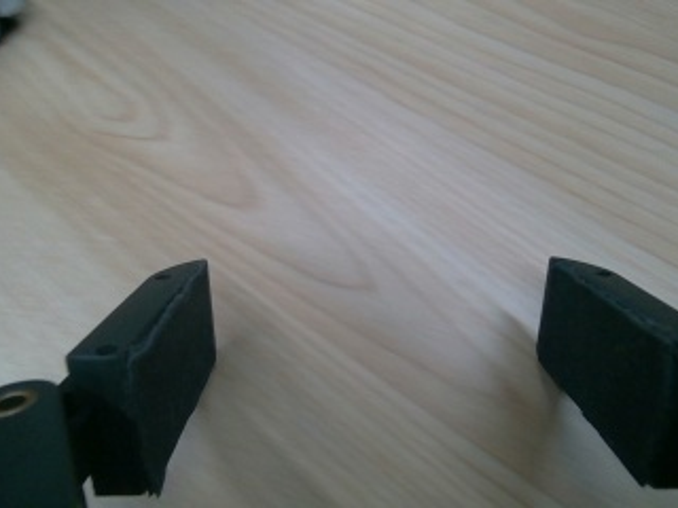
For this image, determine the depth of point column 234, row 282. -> 0.114 m
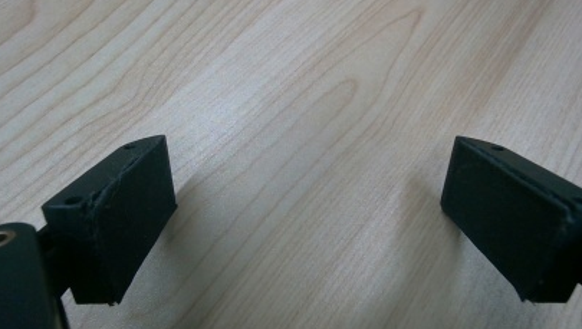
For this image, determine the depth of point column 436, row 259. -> 0.092 m
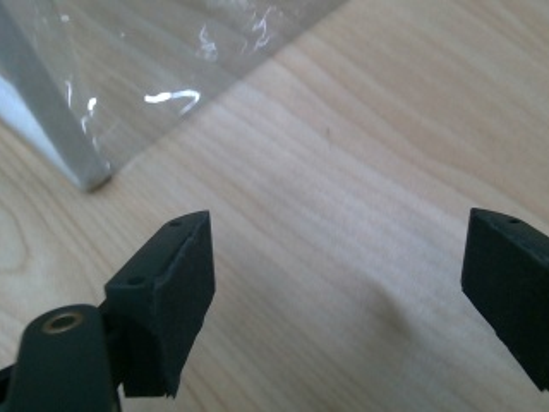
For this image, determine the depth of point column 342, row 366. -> 0.111 m
